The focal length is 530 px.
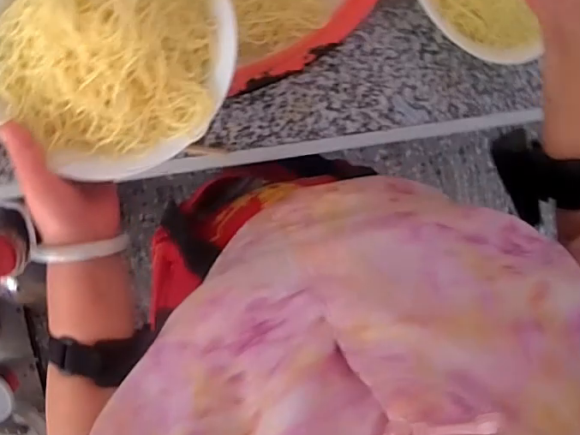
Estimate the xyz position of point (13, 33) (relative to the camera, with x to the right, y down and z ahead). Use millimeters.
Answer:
(-185, -125, 308)

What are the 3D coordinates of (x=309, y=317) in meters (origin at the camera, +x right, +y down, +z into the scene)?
(0.011, 0.049, 0.257)

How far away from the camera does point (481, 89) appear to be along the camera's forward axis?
1.790ft

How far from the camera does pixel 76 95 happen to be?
0.326 m

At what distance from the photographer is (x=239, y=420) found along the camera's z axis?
0.235 m

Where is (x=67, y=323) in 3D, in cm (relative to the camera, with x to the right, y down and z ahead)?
(-15.7, 8.0, 35.3)

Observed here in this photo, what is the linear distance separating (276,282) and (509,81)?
1.360 feet

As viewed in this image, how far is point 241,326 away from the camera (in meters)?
0.271

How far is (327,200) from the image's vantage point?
15.07 inches

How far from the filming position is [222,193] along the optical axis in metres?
0.547

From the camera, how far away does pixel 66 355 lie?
34.9cm

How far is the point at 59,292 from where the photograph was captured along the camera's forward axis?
352mm

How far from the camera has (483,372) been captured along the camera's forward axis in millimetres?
209
